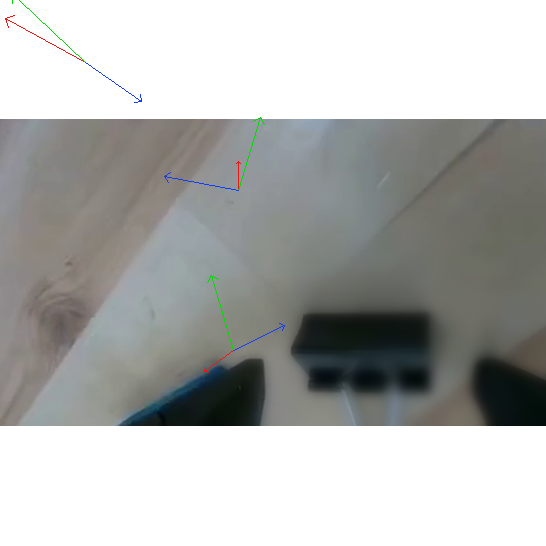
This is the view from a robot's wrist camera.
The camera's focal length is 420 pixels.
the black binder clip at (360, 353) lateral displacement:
Left: 0.5 centimeters.
